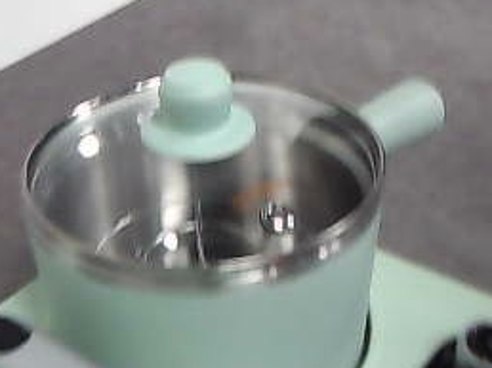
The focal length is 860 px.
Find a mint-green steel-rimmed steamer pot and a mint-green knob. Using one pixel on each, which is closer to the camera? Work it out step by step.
Mint-green steel-rimmed steamer pot: at (256, 288), depth ≈ 32.4 cm
Mint-green knob: at (197, 126), depth ≈ 36.0 cm
Compare the depths: 32.4 < 36.0
Answer: mint-green steel-rimmed steamer pot
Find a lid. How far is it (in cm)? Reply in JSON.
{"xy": [168, 151], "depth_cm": 36.4}
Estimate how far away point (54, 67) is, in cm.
80.7
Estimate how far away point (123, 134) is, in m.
0.44
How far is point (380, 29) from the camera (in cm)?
80.1
